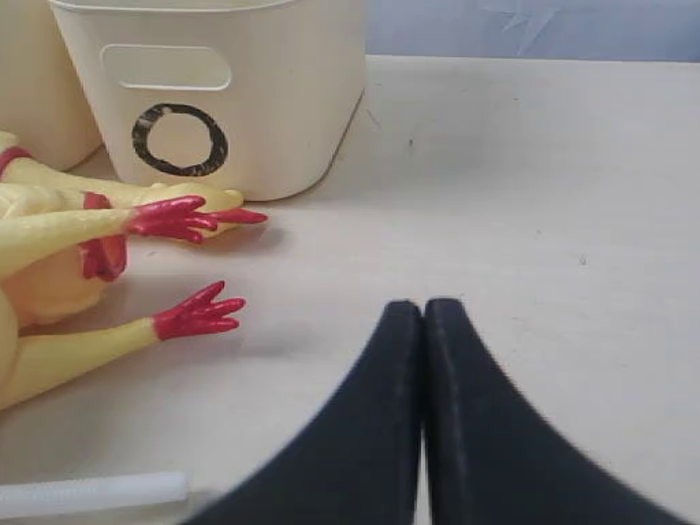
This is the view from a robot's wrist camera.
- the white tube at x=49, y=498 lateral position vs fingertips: 15.1 centimetres to the left
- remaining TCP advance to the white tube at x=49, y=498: 11.3 centimetres
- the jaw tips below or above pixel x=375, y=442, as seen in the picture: above
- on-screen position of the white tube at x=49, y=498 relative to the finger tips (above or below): below
